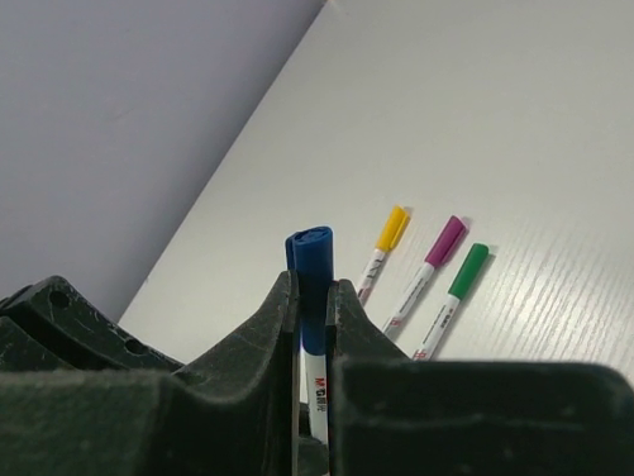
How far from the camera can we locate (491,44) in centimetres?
45.6

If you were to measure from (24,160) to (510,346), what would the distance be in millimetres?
612

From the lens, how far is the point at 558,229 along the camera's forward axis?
0.32 meters

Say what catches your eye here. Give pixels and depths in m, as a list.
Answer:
- wall [79,80]: 0.654 m
- yellow cap [394,227]: 0.412 m

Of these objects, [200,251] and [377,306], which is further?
[200,251]

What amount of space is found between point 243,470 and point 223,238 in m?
0.57

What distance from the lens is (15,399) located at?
0.112 feet

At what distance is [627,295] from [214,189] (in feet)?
1.80

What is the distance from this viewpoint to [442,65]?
493mm

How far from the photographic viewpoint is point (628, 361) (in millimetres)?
253

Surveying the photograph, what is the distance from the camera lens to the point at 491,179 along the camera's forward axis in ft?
1.23

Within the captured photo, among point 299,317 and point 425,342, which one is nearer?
point 299,317

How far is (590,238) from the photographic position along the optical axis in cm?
29.9

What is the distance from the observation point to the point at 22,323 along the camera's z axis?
176mm

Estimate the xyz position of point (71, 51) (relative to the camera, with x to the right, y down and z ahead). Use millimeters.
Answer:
(-314, -239, 642)

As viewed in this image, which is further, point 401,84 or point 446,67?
point 401,84

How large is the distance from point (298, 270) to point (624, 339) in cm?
21.1

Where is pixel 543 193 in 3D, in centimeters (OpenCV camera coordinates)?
(15.8, -3.1, 33.8)
